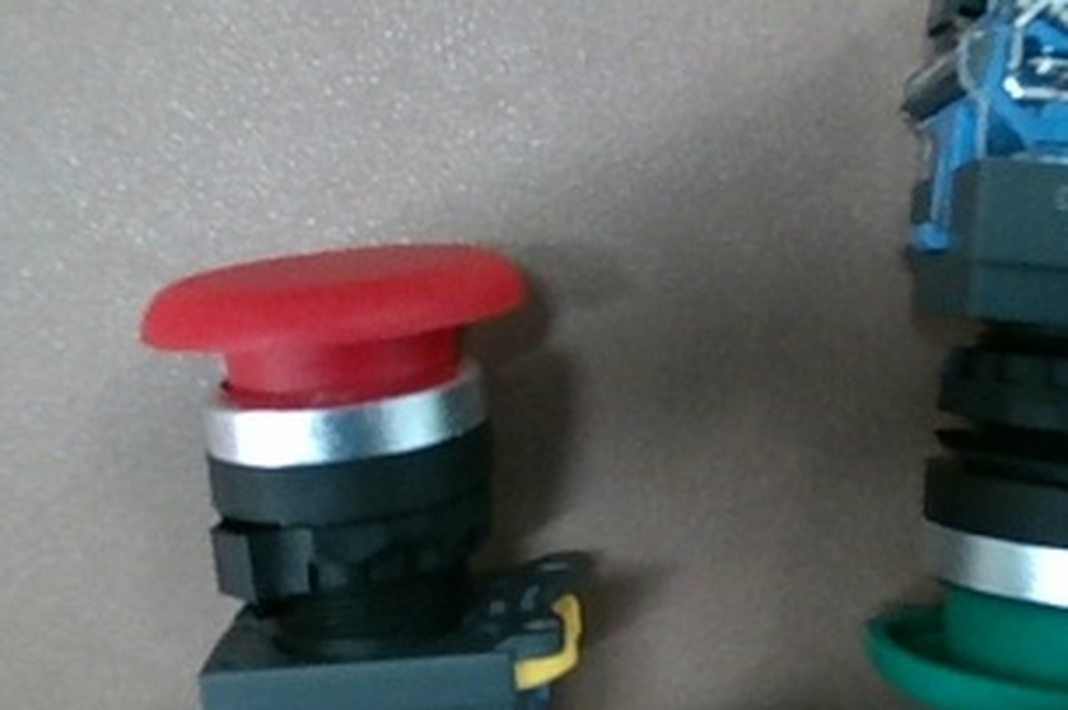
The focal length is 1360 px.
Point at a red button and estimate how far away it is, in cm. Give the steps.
Location: (327, 330)
Opposite edges: (159, 346), (511, 309)
Apparent span = √((511 - 159)² + (346 - 309)²) = 354 px
Physical span ≈ 3.6 cm
Distance = focal length × physical span / apparent span = 1360 × 3.6 / 354 = 13.8 cm
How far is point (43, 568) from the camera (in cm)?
16.4
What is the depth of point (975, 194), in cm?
12.5
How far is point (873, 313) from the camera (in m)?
0.15
